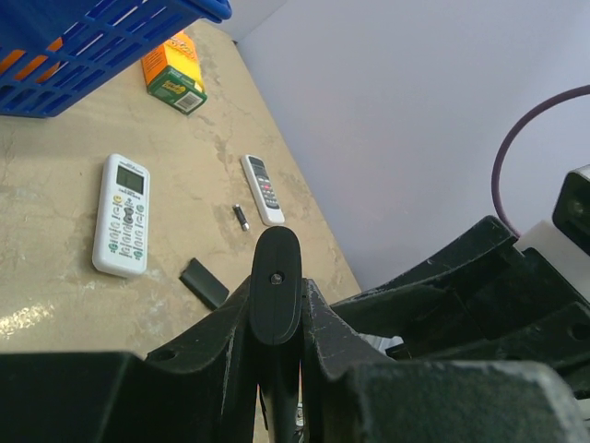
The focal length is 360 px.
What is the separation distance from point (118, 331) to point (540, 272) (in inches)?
12.74

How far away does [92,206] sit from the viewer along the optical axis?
0.35 meters

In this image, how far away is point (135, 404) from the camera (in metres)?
0.04

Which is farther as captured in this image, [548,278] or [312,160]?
[312,160]

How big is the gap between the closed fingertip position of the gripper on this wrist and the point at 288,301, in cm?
5.2

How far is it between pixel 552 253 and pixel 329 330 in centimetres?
17.0

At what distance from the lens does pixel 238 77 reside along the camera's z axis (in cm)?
79.4

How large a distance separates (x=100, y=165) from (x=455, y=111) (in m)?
0.68

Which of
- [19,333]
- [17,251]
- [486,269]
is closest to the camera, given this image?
[486,269]

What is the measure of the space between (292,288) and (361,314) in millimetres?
113

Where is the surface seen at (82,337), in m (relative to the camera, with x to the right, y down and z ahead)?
(-0.177, 0.091, 0.288)

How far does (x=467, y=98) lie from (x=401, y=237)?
0.33 m

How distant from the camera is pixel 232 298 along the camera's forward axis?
0.370 ft

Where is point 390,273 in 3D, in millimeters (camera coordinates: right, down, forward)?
(214, 118, 859)

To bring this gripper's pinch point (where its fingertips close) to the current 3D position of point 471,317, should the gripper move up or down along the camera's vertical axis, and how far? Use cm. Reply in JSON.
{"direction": "down", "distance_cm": 3.0}

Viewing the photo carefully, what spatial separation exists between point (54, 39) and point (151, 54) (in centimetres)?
28.4

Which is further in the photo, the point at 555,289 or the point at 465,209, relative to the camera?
the point at 465,209

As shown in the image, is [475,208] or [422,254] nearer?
[475,208]

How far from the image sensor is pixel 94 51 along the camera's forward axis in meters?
0.27

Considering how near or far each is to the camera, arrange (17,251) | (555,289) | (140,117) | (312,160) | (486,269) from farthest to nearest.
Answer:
1. (312,160)
2. (140,117)
3. (17,251)
4. (486,269)
5. (555,289)

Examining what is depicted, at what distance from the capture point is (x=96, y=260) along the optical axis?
0.31 m

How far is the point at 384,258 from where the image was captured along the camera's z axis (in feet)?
2.82

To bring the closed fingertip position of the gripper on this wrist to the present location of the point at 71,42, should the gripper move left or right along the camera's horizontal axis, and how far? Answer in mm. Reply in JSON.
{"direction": "left", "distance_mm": 158}

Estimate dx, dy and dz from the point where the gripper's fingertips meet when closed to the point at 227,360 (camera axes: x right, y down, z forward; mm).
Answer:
(-6, 2, -77)

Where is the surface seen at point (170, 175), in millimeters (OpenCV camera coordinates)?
(-169, -63, 463)

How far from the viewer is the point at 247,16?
32.64 inches

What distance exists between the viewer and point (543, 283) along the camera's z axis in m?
0.19
